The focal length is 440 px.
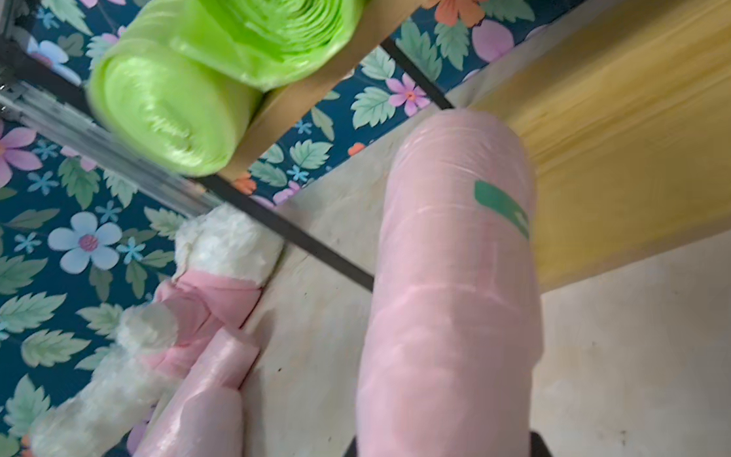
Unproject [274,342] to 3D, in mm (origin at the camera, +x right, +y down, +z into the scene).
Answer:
(-90, 110, 489)

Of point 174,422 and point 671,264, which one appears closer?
point 671,264

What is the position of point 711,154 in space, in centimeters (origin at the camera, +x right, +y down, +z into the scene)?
(17.0, -3.4, 19.0)

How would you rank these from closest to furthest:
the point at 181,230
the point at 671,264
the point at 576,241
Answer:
the point at 671,264 → the point at 576,241 → the point at 181,230

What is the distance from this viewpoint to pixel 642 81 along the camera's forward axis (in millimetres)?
244

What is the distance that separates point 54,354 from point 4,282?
0.11m

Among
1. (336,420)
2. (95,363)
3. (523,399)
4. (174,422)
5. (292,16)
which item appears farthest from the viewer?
(95,363)

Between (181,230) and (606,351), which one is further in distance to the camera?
(181,230)

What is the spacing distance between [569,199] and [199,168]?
19.7 cm

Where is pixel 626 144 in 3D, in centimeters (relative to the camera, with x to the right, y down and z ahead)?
(15.2, -4.5, 23.2)

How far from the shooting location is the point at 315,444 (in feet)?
1.14

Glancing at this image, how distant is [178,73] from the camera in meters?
0.15

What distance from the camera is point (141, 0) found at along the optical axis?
540 millimetres

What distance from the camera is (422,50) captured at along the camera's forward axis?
1.571 feet

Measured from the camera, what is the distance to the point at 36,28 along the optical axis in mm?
613

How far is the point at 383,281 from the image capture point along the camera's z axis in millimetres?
105

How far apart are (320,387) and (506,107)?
0.26m

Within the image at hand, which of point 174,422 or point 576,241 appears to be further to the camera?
point 174,422

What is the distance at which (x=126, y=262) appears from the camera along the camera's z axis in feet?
2.52

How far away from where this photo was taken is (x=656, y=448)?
6.54 inches

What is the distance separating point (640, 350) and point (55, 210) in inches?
31.09

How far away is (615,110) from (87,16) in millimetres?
608

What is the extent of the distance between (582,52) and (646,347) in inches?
8.29
